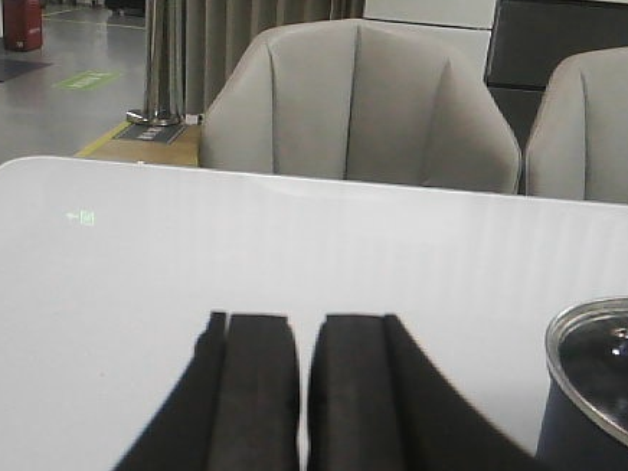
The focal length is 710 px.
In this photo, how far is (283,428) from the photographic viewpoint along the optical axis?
0.296 ft

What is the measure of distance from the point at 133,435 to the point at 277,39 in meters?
0.81

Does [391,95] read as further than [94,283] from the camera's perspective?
Yes

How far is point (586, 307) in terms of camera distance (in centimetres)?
39.8

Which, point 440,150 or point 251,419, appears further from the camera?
point 440,150

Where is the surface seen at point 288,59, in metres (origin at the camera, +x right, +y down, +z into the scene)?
(-0.039, -0.273, 1.090)

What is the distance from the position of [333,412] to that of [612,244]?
72.5 centimetres

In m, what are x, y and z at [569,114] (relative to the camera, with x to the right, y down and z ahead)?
(0.390, -0.185, 1.086)

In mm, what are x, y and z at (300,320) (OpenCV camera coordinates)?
(-11, 65, 547)

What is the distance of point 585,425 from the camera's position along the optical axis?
1.073ft

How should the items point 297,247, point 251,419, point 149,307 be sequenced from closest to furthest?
point 251,419 < point 149,307 < point 297,247

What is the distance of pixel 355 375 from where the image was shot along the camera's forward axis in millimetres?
102

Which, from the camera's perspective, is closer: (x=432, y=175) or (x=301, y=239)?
(x=301, y=239)

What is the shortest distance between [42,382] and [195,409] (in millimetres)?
394

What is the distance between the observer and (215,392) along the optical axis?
0.10m

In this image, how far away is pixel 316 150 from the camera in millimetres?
1122

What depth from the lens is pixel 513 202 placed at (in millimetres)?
854

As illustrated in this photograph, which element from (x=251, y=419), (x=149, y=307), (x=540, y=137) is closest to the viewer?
(x=251, y=419)

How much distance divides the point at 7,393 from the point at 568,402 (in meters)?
0.32

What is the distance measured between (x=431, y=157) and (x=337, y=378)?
1.02 m

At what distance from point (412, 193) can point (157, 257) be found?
34.8 cm

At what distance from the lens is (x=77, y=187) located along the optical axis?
773mm

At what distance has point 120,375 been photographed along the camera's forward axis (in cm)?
46.0
